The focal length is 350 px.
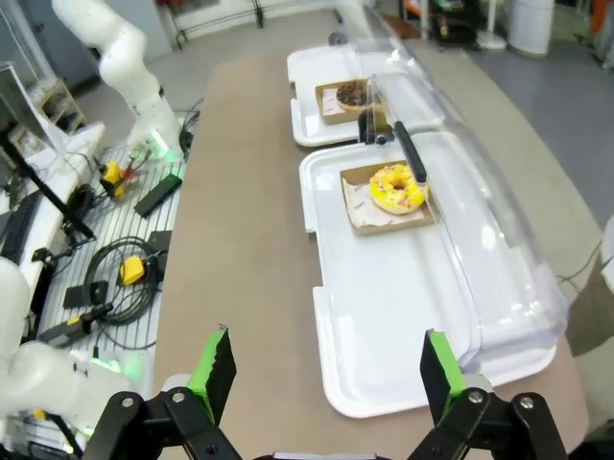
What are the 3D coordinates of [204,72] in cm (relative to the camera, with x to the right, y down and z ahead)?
(-98.2, -158.6, 295.6)

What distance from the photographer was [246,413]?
16.17 inches

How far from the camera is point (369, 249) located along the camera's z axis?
513mm

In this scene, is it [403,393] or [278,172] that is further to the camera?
[278,172]

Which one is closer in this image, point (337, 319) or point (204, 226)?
point (337, 319)

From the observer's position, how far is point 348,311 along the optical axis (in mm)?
462

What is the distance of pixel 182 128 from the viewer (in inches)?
40.27

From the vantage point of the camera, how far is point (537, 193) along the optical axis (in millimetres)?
1577

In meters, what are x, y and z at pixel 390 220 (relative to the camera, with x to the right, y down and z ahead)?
(0.129, -0.028, 0.530)

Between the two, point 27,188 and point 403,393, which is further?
point 27,188

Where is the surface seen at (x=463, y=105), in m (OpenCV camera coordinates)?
(1.061, -0.907, 2.092)

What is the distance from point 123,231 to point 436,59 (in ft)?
8.941

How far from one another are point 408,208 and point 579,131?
2.263 m

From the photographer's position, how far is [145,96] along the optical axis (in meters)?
0.869

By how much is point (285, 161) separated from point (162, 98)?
537 millimetres

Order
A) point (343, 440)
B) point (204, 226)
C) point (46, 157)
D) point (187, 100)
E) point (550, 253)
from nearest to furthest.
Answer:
point (343, 440)
point (204, 226)
point (46, 157)
point (550, 253)
point (187, 100)

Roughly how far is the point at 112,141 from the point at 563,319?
3.140 meters

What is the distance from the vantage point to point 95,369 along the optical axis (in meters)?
0.515

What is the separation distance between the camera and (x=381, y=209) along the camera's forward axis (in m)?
0.545

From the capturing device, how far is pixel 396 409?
0.357m

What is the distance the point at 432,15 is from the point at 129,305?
10.598 ft

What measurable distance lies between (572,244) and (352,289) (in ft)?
4.966

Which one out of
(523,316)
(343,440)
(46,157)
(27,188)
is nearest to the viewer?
(523,316)
